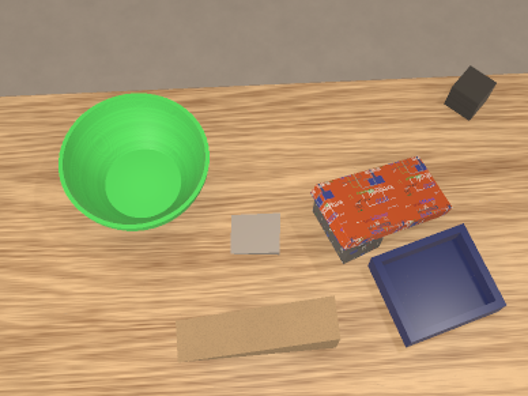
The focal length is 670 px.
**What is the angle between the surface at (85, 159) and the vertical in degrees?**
31

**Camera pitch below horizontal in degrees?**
66

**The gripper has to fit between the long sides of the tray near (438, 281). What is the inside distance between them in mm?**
77

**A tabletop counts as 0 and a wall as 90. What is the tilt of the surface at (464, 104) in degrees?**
89

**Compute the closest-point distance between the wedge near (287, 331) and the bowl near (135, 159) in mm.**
95

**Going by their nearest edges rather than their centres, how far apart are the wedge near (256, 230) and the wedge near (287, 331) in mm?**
60

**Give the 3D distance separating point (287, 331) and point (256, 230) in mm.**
119

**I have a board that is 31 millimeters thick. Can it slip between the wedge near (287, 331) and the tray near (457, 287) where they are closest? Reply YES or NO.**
YES

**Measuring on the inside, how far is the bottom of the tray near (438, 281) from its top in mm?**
17

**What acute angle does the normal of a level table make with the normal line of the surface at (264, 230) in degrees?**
8

